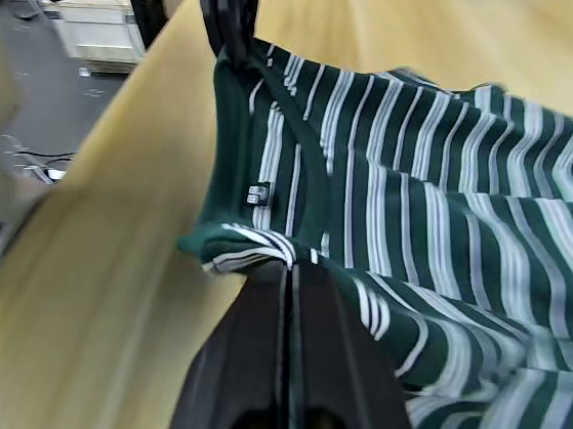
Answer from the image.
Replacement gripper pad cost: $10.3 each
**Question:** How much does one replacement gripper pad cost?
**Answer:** $10.3

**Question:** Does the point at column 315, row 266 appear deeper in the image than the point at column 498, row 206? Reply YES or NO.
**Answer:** NO

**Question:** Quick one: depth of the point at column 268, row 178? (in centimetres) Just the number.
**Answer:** 20.6

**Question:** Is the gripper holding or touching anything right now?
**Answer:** Yes, its tips are at the edge of the striped green and white cloth.

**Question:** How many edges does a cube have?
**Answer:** 12 edges

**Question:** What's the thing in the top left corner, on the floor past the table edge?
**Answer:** a white plastic crate or bin

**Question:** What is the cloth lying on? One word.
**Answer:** Table

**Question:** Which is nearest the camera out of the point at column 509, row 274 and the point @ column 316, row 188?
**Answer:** point at column 509, row 274

